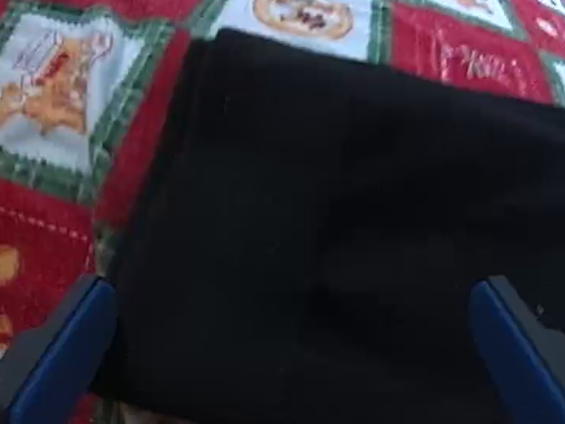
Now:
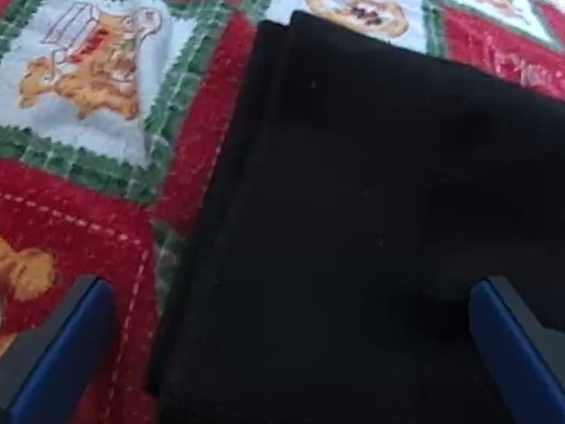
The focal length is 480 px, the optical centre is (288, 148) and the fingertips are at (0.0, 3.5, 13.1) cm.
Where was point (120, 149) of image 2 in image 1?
[73, 160]
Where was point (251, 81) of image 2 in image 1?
[176, 97]
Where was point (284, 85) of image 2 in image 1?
[202, 101]
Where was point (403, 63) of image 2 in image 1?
[316, 71]
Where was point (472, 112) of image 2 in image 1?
[376, 114]
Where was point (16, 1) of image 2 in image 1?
out of view
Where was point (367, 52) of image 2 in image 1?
[282, 64]
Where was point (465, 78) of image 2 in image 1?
[378, 82]
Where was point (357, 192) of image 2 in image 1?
[259, 196]
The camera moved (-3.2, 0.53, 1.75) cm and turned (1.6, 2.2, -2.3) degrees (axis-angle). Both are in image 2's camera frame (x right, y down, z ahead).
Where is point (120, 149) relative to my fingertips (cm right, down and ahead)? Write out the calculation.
In image 1: (73, 160)
Lens distortion: too large to triangulate
Depth by eye ≈ 13.7 cm
Right of the camera ≈ -5.0 cm
Down from the camera ≈ 0.0 cm
From the fingertips = (right, down, depth) − fingertips = (-5.0, 0.0, 13.7) − (0.0, 3.5, 13.1) = (-5.0, -3.5, 0.6) cm
Is that point where the fingertips would close? no
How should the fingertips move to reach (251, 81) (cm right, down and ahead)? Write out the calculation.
In image 1: (176, 97)
Lens distortion: small
Without the rotation = (176, 97) rotated by (-1.6, -2.2, 2.3) degrees = (159, 105)
Disparity in x = 159 − 251 = -92 px
Pixels from centre = 159 − 288 = -129 px
Depth = (focal length × move right − pixels from centre × move ahead) / disparity = (480 × (-3.2) − (-129) × 1.75) / (-92) = (-1536 − (-225.75)) / (-92) = -1310.25 / (-92) = 14.2 cm
Right of the camera = (x − centre x) × depth / focal length = (251 − 288) × 14.2 / 480 = -1.1 cm
Down from the camera = (y − centre y) × depth / focal length = (81 − 148) × 14.2 / 480 = -2.0 cm
From the fingertips = (right, down, depth) − fingertips = (-1.1, -2.0, 14.2) − (0.0, 3.5, 13.1) = (-1.1, -5.5, 1.1) cm
Is that point where the fingertips would close? no
